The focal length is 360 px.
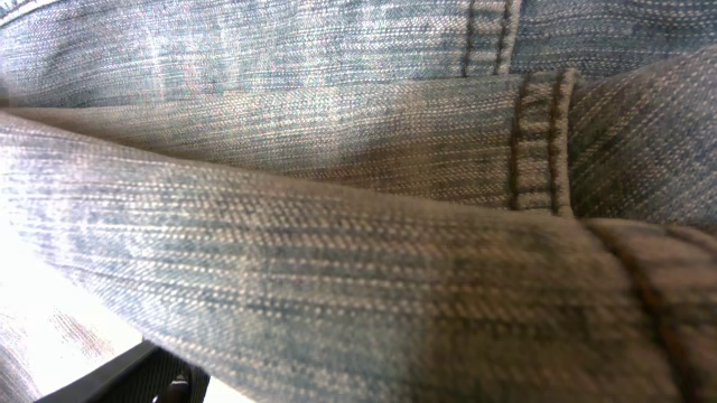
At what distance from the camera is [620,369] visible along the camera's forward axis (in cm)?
5.1

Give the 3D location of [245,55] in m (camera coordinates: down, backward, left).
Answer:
(-0.045, -0.114, 0.034)

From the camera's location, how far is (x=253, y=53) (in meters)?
0.112

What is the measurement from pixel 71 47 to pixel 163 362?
0.424ft

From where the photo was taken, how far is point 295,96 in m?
0.110

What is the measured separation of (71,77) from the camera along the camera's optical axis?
5.48 inches

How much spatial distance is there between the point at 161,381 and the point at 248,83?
86 millimetres

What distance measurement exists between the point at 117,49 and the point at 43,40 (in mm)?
36

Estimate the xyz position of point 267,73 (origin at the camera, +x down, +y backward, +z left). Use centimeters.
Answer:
(-3.9, -11.3, 2.7)

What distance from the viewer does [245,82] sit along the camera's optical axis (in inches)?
4.56

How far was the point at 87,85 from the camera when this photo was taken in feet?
0.452

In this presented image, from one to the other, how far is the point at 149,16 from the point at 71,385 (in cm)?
11.3

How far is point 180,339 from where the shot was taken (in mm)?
69

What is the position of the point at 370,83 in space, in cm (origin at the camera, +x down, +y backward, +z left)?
(-3.3, -10.4, -0.4)

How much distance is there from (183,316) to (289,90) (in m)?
0.071

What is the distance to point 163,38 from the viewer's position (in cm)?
12.1

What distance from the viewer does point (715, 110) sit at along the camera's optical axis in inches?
3.12

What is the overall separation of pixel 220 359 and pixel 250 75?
85 mm
